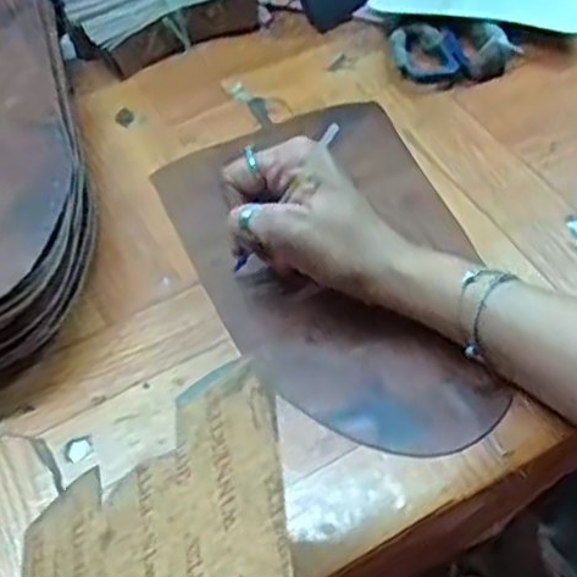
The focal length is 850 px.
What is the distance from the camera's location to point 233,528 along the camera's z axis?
313 mm

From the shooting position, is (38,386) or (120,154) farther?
(120,154)

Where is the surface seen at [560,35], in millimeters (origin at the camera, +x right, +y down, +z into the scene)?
(196, -181, 614)

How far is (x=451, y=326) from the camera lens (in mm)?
428

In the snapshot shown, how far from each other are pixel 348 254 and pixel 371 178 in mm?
128

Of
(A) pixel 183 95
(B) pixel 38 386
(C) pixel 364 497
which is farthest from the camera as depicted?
(A) pixel 183 95

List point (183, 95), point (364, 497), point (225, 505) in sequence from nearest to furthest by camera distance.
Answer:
point (225, 505) < point (364, 497) < point (183, 95)

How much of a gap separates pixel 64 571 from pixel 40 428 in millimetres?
100

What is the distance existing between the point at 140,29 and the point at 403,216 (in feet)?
0.887

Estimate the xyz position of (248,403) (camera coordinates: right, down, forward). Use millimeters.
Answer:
(-16, 46, 341)

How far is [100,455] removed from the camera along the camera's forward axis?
442 mm

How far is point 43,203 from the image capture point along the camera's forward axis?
0.480 m

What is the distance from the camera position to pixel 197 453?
350mm

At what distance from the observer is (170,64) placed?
66.8 centimetres

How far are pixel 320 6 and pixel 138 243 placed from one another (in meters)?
0.256

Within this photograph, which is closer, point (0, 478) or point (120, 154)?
point (0, 478)

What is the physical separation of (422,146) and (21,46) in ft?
0.911

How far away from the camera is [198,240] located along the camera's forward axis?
0.542 metres

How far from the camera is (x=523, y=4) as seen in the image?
637mm

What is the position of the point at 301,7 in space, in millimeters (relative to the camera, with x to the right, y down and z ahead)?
(11, -223, 691)

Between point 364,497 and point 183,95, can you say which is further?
point 183,95

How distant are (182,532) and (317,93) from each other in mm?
390

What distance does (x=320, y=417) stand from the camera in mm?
444
